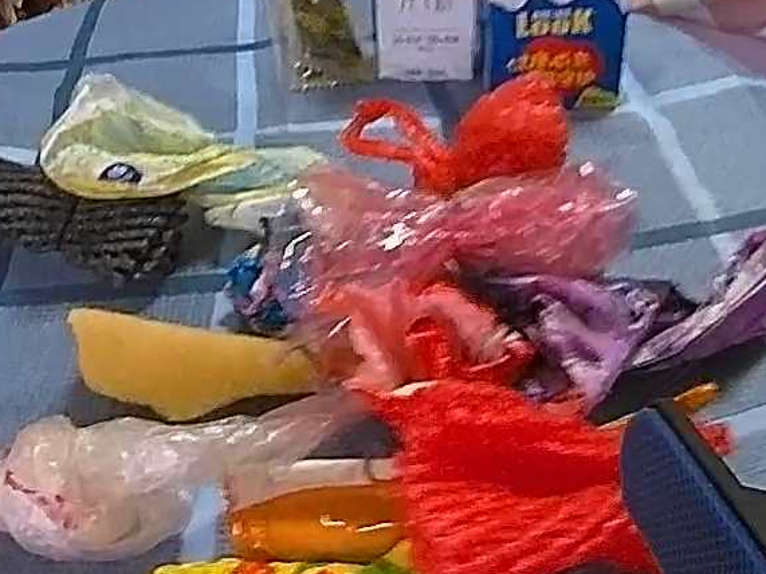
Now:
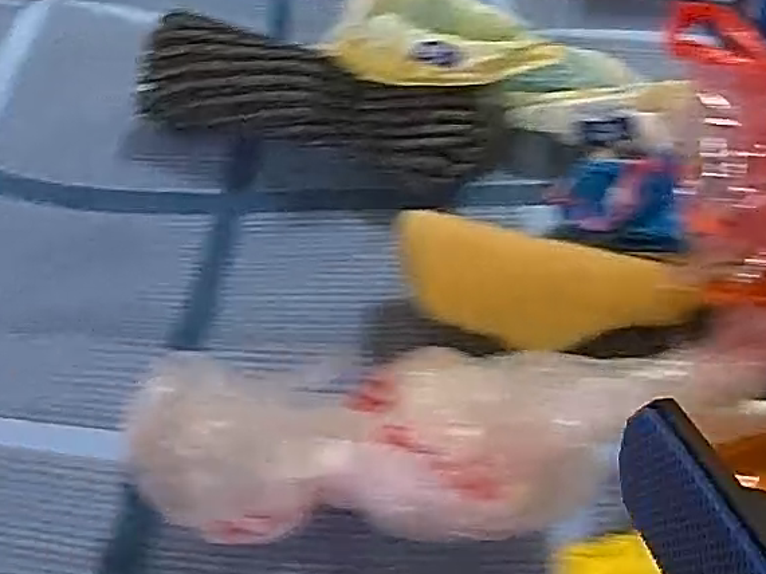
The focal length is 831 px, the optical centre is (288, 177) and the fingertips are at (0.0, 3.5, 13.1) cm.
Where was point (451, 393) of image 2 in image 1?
[55, 449]
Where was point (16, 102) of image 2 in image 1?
out of view
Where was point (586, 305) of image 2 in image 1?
[213, 379]
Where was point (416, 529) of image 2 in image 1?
[34, 546]
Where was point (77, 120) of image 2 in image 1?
out of view
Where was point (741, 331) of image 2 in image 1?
[312, 402]
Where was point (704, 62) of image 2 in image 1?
[375, 157]
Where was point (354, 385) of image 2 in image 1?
[2, 443]
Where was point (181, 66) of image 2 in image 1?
out of view
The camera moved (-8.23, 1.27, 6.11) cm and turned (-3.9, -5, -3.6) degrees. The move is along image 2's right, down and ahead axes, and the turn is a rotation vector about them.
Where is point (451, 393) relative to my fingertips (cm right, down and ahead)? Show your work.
Match in image 1: (55, 449)
Lens distortion: too large to triangulate
Depth ≈ 15.9 cm
Right of the camera ≈ 3.2 cm
Down from the camera ≈ 4.3 cm
From the fingertips = (right, down, depth) − fingertips = (3.2, 4.3, 15.9) − (0.0, 3.5, 13.1) = (3.2, 0.8, 2.8) cm
Between the fingers? no
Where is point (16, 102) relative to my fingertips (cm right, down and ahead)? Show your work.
Match in image 1: out of view, so can't triangulate
Depth ≈ 31.6 cm
Right of the camera ≈ -10.8 cm
Down from the camera ≈ -3.0 cm
From the fingertips = (right, down, depth) − fingertips = (-10.8, -3.0, 31.6) − (0.0, 3.5, 13.1) = (-10.8, -6.5, 18.5) cm
Between the fingers? no
